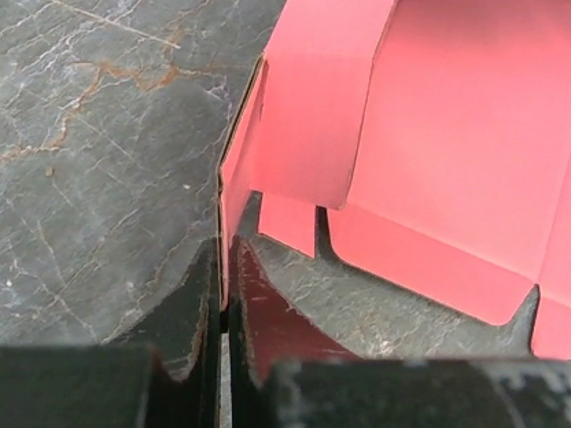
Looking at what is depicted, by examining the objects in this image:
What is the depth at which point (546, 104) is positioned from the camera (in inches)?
8.26

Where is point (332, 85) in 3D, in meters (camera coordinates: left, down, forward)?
(-0.009, -0.025, 0.104)

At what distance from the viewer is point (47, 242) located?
0.592ft

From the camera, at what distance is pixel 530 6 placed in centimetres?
21.8

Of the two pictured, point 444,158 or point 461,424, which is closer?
point 461,424

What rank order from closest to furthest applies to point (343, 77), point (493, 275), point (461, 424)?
point (461, 424), point (343, 77), point (493, 275)

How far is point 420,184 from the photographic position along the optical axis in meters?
0.197

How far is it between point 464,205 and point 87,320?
136 mm

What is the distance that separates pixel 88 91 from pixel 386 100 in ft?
0.368

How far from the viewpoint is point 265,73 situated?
0.349ft

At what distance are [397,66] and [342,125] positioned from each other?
0.368ft

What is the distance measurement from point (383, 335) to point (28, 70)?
162mm

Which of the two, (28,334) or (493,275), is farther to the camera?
(493,275)

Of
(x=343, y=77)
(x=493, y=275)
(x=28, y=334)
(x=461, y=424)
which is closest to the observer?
(x=461, y=424)

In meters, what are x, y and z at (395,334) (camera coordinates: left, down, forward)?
(-0.036, 0.040, 0.185)

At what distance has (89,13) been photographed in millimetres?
204

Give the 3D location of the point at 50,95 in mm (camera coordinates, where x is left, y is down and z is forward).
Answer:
(89, -45, 194)

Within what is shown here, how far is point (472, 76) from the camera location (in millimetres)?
209

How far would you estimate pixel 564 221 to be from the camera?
20.0 centimetres

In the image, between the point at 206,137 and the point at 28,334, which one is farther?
the point at 206,137

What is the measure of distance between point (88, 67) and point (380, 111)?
0.368 feet

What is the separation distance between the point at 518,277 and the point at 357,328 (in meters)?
0.059

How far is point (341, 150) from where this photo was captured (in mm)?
108
